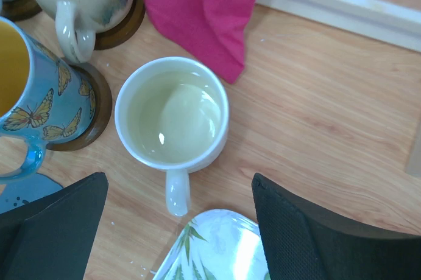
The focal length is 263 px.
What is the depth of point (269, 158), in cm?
28.8
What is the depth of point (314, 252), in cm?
7.5
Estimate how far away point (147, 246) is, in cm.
28.9
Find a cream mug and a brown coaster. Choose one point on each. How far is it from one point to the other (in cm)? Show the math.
Cream mug: at (178, 116), depth ≈ 29.2 cm
Brown coaster: at (96, 116), depth ≈ 29.4 cm
Gap in the image plane ≈ 9.2 cm
Depth gap = 29.4 − 29.2 = 0.2 cm
Total distance = √(gap in the image plane² + depth gap²) = √(9.2² + 0.2²) = 9.2 cm
